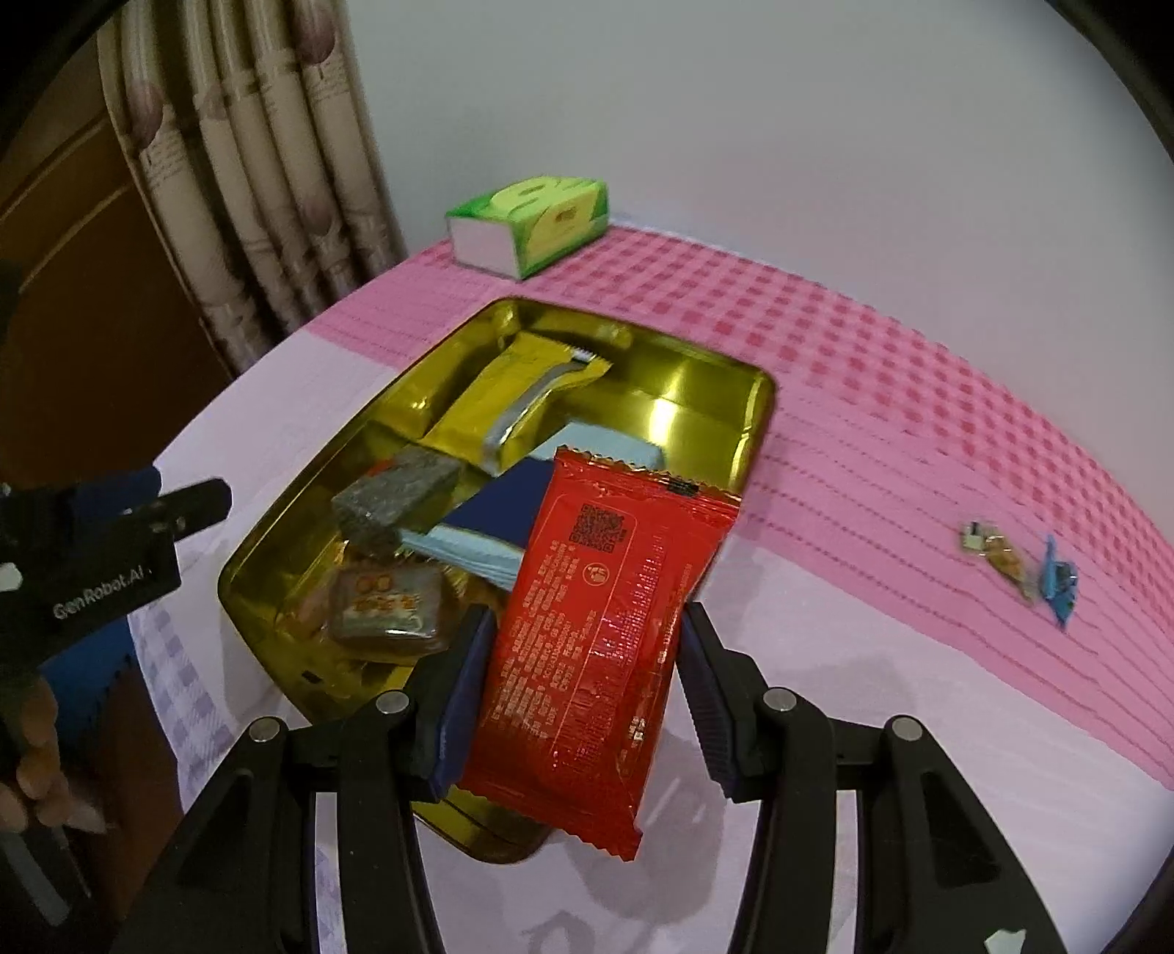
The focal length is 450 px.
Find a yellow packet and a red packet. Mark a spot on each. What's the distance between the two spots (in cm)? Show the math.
Yellow packet: at (536, 365), depth ~ 25.2 cm
Red packet: at (621, 541), depth ~ 12.4 cm
Difference in the image plane ~ 9.6 cm
Depth difference = 25.2 - 12.4 = 12.8 cm
Total distance = sqrt(difference in the image plane**2 + depth difference**2) = sqrt(9.6**2 + 12.8**2) = 16.0 cm
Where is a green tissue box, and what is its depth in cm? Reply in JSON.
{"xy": [523, 227], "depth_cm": 32.3}
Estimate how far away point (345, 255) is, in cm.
67.0
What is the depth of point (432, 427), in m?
0.250
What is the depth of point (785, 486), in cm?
22.1
